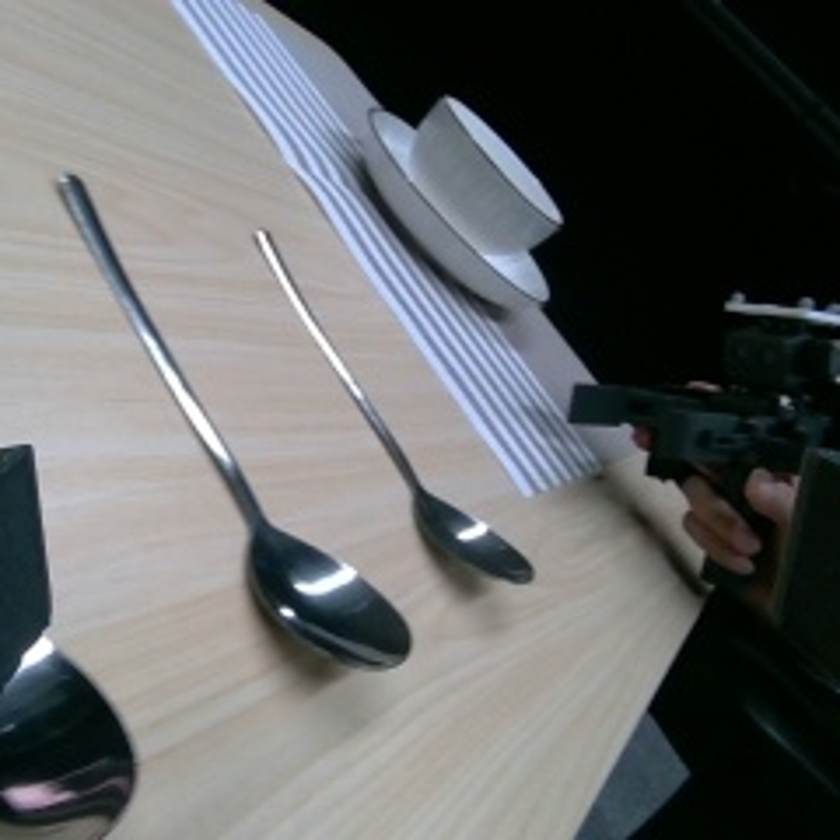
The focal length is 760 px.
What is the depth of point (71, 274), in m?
0.22
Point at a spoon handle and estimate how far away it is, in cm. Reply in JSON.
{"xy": [71, 187], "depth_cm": 24.8}
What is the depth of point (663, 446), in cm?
36.3
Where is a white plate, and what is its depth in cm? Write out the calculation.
Position in the image: (498, 274)
Endpoints: (368, 137), (525, 307)
Apparent size = sqrt((525 - 368)^2 + (307 - 137)^2) = 231 px
Physical size: about 15.0 cm
Depth = focal length * physical size / apparent size = 760 * 15.0 / 231 = 49.4 cm
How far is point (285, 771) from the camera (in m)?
0.17
